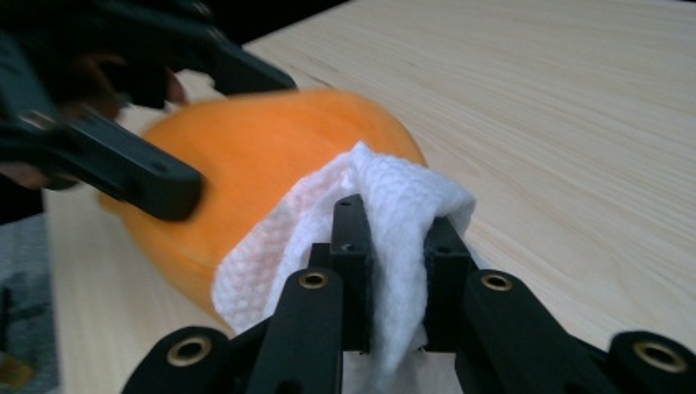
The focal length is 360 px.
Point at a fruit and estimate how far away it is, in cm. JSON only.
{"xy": [247, 164], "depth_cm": 11.4}
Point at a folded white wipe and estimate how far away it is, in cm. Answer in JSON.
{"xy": [398, 242], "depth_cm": 8.1}
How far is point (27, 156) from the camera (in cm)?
10.6
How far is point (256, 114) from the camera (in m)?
0.12
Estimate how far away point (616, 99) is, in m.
0.27
